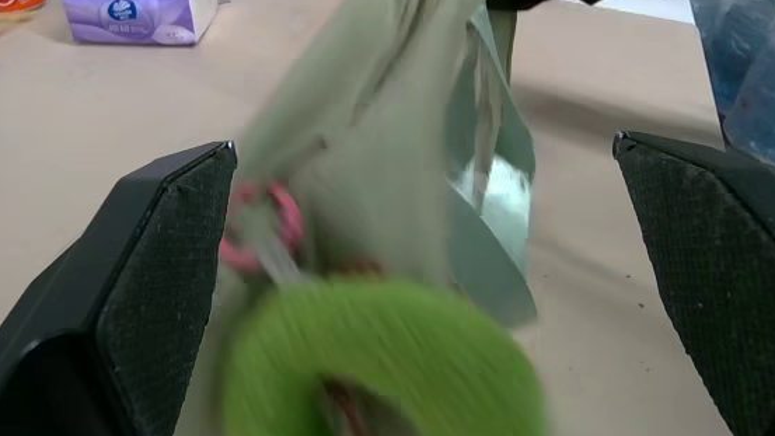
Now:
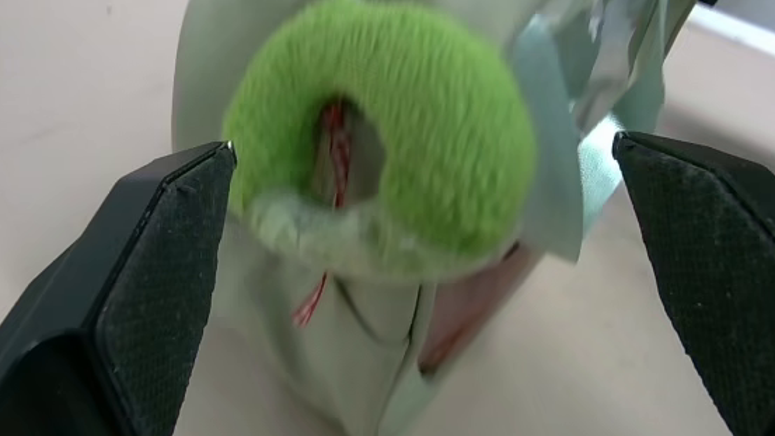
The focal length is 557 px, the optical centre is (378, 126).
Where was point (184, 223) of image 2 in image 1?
on the gripper
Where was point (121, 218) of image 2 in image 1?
on the gripper
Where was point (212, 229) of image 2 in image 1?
on the gripper
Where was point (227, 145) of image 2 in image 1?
on the gripper
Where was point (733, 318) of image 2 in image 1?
on the gripper
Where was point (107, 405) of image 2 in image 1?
on the gripper
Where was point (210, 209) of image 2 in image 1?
on the gripper
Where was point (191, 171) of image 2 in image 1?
on the gripper
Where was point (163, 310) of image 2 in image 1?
on the gripper
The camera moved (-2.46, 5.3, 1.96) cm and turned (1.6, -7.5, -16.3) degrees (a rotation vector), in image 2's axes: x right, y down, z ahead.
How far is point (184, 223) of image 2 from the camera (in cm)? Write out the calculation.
Match in image 1: it moves with the camera, so can't triangulate
Depth by eye ≈ 7.8 cm
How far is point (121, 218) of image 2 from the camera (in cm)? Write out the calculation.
Match in image 1: it moves with the camera, so can't triangulate
Depth by eye ≈ 6.9 cm
